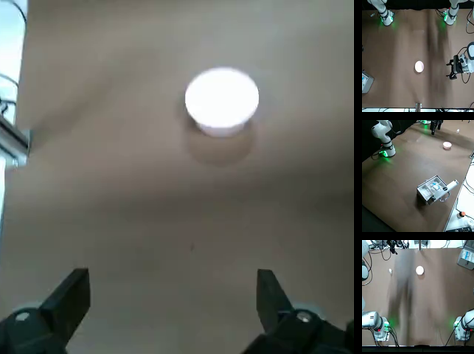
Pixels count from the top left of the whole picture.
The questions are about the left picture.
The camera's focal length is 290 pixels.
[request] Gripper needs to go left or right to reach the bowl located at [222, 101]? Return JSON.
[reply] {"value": "right"}
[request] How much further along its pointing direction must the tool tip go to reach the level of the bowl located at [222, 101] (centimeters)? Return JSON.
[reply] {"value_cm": 33.1}
